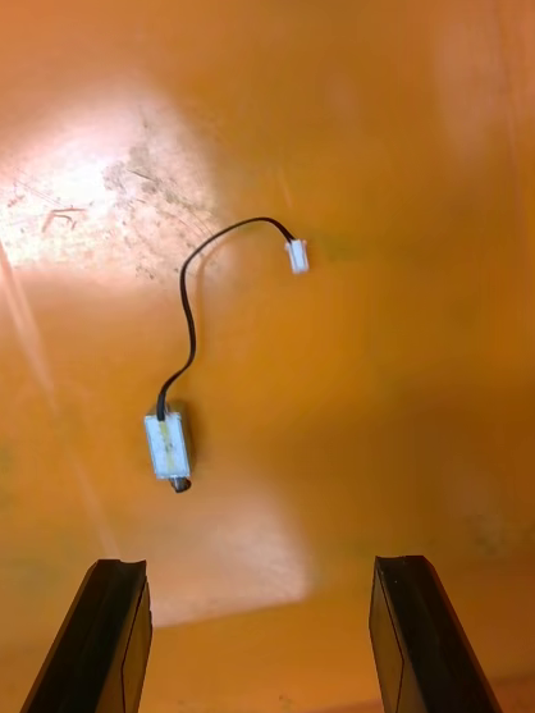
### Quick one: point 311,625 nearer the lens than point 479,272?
No.

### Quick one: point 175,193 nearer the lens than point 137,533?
Yes.

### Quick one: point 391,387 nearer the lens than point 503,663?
Yes.

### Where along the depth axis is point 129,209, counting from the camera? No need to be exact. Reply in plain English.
Depth: 14 centimetres.

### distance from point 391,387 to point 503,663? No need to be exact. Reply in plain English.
12 centimetres or so.

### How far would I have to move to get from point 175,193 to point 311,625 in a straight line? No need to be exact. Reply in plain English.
Looks like 15 centimetres.

